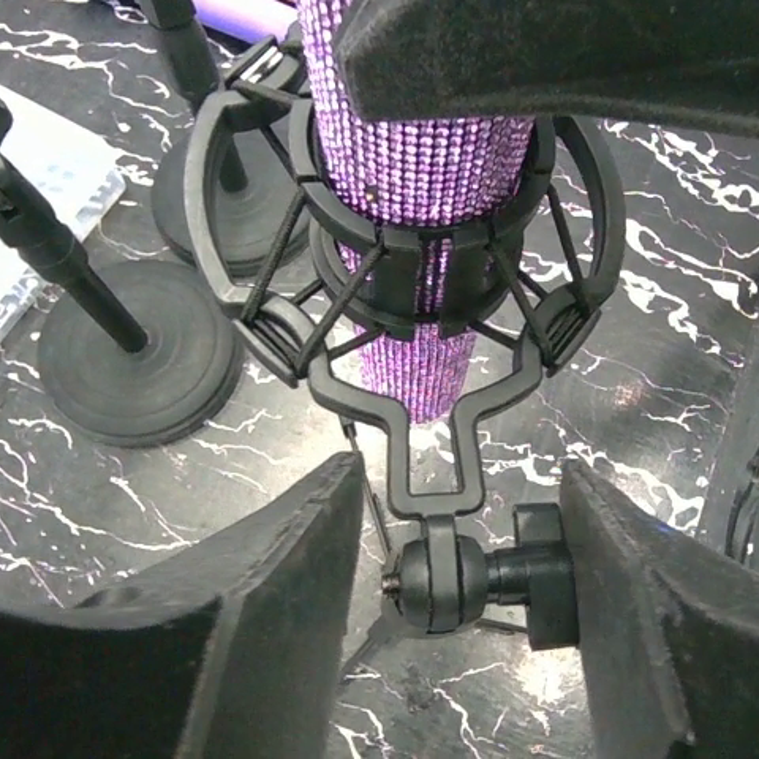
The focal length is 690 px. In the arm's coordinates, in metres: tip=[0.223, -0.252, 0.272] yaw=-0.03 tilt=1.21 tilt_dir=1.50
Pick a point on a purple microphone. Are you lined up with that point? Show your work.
Purple microphone: pixel (418, 173)
Spot straight below the gripper: (457, 467)
Gap right in the picture: about -0.011 m
Gap up in the picture: about 0.043 m
Picture right, in the arm's axes = (cos(yaw), sin(yaw)) = (cos(-0.03), sin(-0.03)) = (1.000, -0.030)
Picture up, in the arm's axes = (-sin(yaw), cos(yaw)) = (0.030, 1.000)
Move = gap right * picture right + gap up * picture up = -0.011 * (1.000, -0.030) + 0.043 * (0.030, 1.000) = (-0.010, 0.043) m
Goal = tip + move = (0.223, -0.252) + (-0.010, 0.043) = (0.213, -0.209) m
Distance to move = sqrt((-0.010)^2 + 0.043^2) = 0.044 m
Lined up (within 0.02 m)? 0.044 >= 0.02, so no
